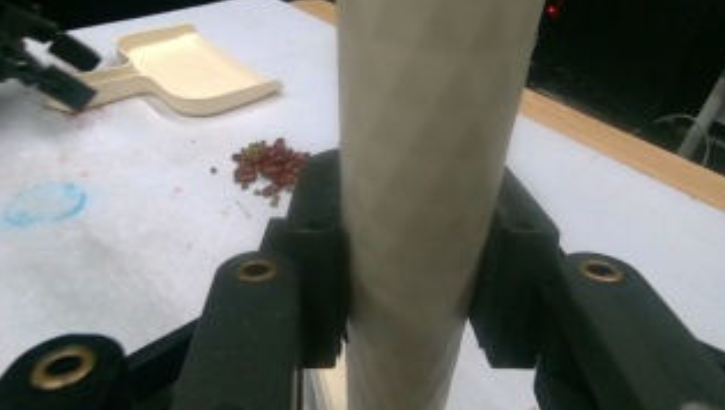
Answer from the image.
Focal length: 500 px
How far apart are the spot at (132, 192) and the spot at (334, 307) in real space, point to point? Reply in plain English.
Somewhere around 31.7 cm.
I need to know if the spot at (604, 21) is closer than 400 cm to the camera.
Yes.
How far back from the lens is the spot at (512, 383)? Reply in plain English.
26.8 cm or so.
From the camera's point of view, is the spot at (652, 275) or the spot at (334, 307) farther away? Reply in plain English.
The spot at (652, 275) is farther.
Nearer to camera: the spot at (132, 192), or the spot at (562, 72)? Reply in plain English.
Pretty sure it's the spot at (132, 192).
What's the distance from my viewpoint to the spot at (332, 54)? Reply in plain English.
Depth: 56.9 cm.
